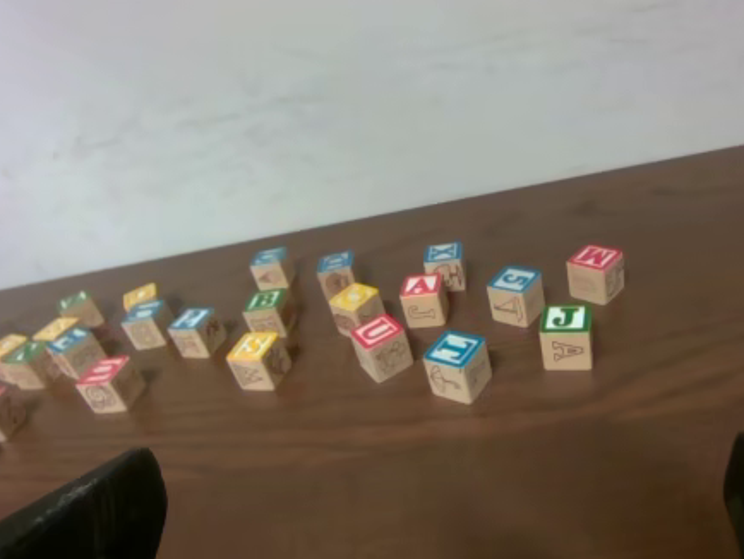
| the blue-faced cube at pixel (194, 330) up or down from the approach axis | down |
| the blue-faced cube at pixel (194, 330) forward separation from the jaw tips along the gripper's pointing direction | 31.6 centimetres |
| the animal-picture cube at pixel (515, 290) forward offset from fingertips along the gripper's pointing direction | 28.3 centimetres |
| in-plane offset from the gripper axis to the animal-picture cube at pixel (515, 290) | 5.6 centimetres right, then 9.0 centimetres down |
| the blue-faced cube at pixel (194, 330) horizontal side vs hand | left |
